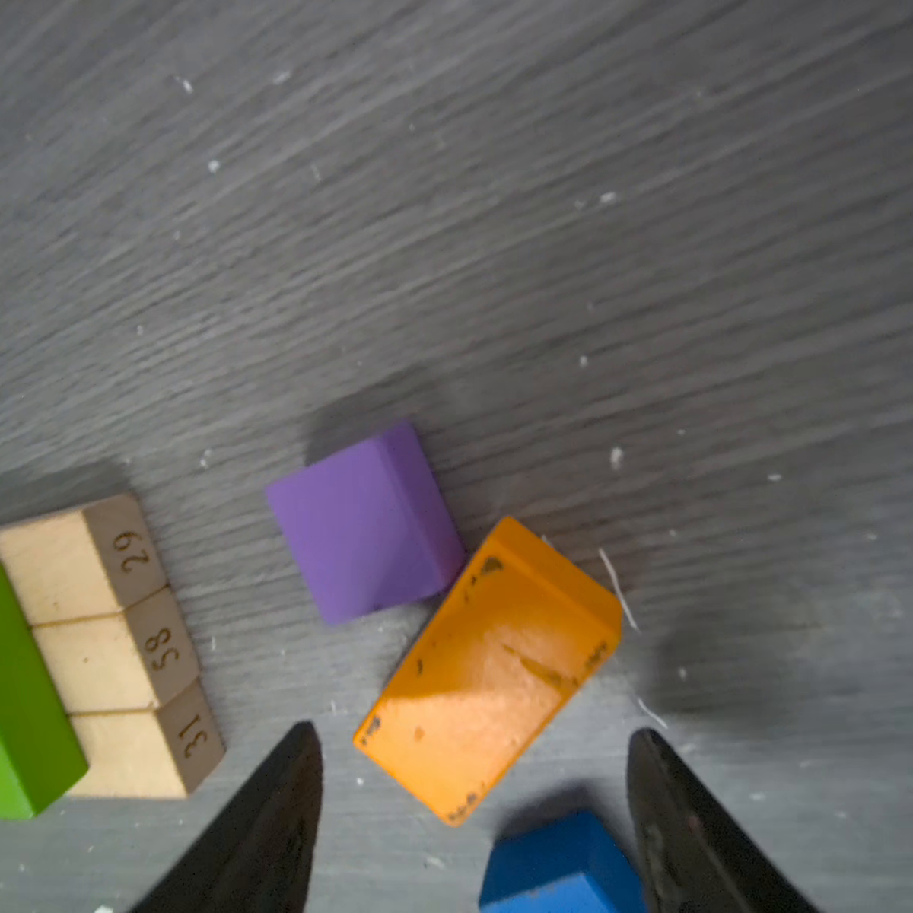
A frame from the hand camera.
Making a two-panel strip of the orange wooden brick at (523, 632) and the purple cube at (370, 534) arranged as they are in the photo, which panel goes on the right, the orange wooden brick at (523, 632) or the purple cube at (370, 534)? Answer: the orange wooden brick
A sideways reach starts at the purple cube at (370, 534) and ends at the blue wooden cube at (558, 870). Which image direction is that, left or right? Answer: right
